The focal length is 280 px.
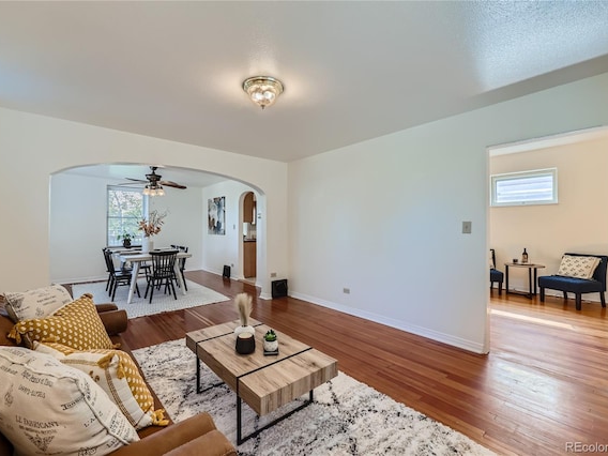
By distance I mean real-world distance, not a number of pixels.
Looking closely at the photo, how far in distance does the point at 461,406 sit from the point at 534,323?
8.21 feet

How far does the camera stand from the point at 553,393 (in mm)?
2262

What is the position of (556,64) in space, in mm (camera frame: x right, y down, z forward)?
(1850, -1204, 2155)

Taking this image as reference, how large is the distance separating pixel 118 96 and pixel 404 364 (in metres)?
3.63

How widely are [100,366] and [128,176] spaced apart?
6.15 m

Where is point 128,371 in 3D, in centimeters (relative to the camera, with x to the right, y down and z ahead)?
(-76, 63, 119)

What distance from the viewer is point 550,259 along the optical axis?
5192 mm

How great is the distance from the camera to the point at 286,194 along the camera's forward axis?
532 centimetres

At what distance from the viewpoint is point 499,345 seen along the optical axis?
314 cm

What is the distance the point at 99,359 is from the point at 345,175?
3766 mm

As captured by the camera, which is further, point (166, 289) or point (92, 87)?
point (166, 289)

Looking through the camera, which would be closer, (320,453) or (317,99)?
(320,453)

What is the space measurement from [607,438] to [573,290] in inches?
127

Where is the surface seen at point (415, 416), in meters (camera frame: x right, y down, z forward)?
(0.75, 1.28, 1.94)

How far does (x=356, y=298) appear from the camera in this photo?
4.15m

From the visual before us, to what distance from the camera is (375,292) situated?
392 centimetres

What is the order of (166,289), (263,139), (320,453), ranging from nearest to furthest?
(320,453) → (263,139) → (166,289)

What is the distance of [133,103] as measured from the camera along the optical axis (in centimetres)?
262

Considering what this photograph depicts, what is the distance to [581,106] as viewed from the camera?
95.0 inches

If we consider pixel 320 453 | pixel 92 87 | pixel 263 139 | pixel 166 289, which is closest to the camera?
pixel 320 453

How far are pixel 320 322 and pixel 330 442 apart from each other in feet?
6.97

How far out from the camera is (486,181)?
295 centimetres

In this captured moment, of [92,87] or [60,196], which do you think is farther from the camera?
[60,196]
